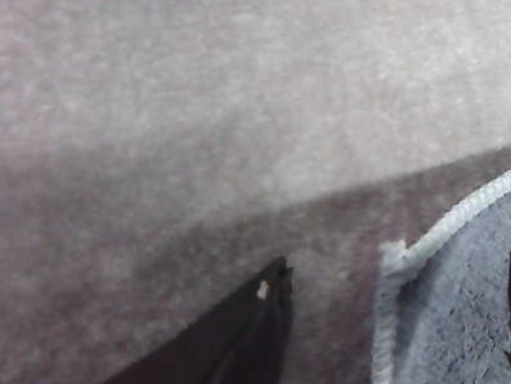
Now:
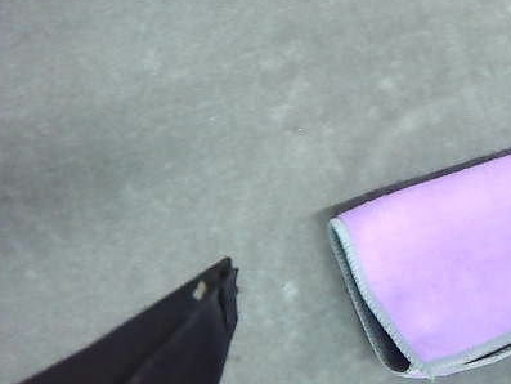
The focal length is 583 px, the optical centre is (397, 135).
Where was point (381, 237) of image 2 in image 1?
out of view
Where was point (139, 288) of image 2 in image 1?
out of view
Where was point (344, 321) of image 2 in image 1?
out of view
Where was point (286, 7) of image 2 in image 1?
[342, 110]
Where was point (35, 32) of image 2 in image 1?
out of view
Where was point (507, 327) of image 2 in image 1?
out of view
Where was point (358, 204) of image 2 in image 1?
out of view
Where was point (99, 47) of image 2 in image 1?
out of view
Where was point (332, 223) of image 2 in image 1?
out of view
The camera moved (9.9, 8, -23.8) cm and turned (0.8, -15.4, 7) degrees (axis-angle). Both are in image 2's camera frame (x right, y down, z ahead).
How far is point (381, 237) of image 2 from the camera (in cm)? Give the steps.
Match in image 1: out of view, so can't triangulate
Depth ≈ 33.7 cm
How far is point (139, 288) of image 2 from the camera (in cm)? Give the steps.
Match in image 1: out of view, so can't triangulate
Depth ≈ 31.0 cm
